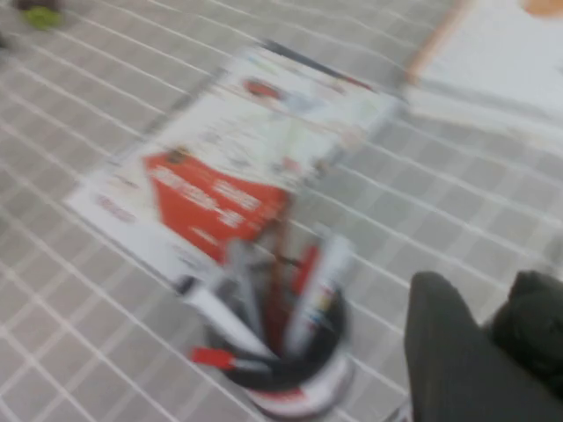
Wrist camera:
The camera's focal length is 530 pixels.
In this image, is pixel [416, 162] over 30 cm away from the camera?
Yes.
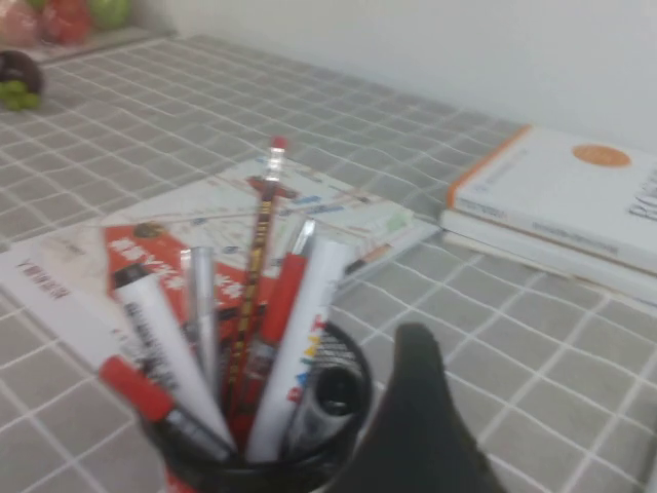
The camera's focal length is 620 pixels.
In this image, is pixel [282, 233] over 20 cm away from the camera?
Yes.
